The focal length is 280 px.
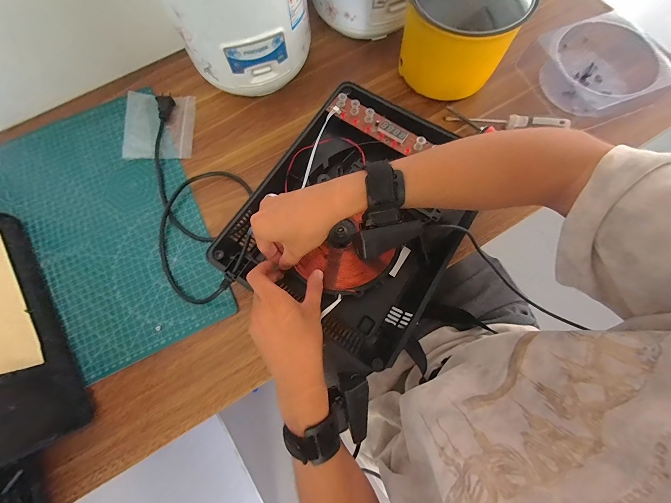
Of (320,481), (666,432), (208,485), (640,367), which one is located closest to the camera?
(666,432)

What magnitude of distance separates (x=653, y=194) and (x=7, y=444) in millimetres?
634

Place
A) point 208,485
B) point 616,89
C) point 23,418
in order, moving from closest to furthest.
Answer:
point 23,418
point 616,89
point 208,485

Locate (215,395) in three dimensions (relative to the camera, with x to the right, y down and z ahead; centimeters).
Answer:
(-15.8, 19.0, 37.2)

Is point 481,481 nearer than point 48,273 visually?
Yes

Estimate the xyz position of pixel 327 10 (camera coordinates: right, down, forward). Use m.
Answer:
(-0.014, -0.417, 0.490)

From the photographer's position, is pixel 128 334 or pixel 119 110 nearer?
pixel 128 334

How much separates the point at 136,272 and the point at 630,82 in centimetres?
84.4

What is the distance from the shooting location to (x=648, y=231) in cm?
21.0

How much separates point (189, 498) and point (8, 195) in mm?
794

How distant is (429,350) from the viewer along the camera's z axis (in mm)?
475

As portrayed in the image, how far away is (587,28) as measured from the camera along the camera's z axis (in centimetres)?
48.5

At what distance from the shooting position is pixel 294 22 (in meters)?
0.41

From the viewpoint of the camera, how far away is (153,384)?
374 millimetres

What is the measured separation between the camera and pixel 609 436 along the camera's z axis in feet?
0.63

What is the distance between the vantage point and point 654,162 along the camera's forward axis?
21.4 centimetres

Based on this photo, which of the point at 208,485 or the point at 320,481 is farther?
the point at 208,485

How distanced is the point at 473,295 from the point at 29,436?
0.66m

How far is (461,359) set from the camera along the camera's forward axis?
39.3 centimetres

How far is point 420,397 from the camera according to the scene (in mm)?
330

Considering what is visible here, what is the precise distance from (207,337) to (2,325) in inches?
9.53

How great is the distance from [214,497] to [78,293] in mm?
743

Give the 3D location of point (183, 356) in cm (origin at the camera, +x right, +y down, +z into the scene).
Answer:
(-20.6, 14.3, 38.5)
